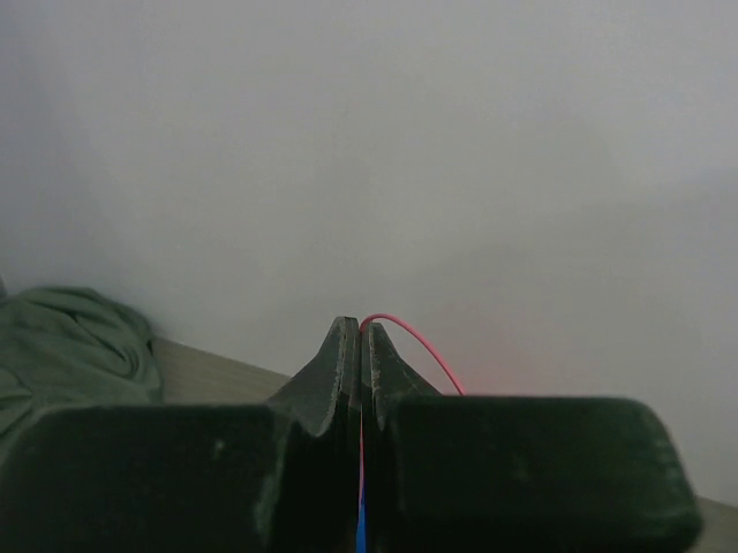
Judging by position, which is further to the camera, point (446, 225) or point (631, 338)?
point (631, 338)

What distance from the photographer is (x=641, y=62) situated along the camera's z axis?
31.1cm

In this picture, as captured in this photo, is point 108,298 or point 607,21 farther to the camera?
point 108,298

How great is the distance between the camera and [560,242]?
41.3 cm

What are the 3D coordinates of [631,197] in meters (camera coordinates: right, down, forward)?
(0.218, -0.068, 0.375)

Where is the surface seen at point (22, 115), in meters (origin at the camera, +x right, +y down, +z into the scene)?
(-0.321, -0.151, 0.414)

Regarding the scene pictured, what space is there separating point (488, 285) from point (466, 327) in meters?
0.066

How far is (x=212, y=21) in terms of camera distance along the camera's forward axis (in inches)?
13.24

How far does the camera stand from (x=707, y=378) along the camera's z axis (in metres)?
0.495

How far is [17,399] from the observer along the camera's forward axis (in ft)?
1.470

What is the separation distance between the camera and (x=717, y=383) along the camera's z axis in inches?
19.54

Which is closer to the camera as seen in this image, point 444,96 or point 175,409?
point 175,409

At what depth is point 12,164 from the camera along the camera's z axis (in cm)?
45.1

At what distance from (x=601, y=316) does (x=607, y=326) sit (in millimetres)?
17

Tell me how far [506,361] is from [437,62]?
0.340 m

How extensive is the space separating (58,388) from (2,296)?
216 mm

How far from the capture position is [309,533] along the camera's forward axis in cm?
5.1
